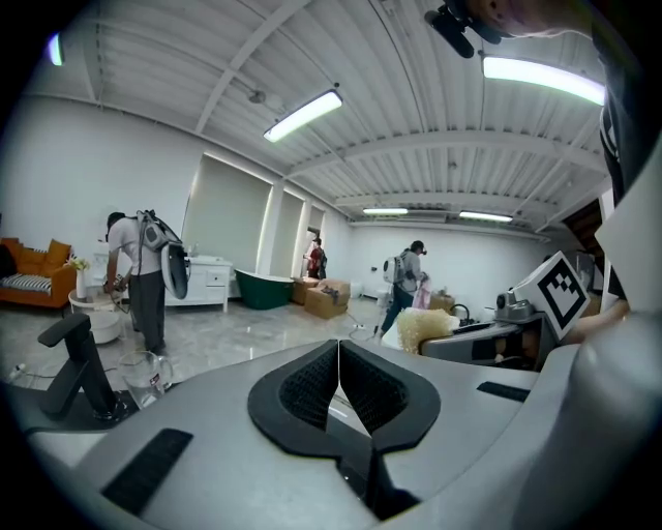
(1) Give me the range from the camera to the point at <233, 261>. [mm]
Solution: Approximately 2698 mm
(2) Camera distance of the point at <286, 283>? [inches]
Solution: Approximately 114.5 in
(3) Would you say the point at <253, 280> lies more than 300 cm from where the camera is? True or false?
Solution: False
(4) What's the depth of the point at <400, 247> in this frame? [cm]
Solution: Approximately 456.2 cm
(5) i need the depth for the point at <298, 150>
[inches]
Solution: Approximately 92.6 in
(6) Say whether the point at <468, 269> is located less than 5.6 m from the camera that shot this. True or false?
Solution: True
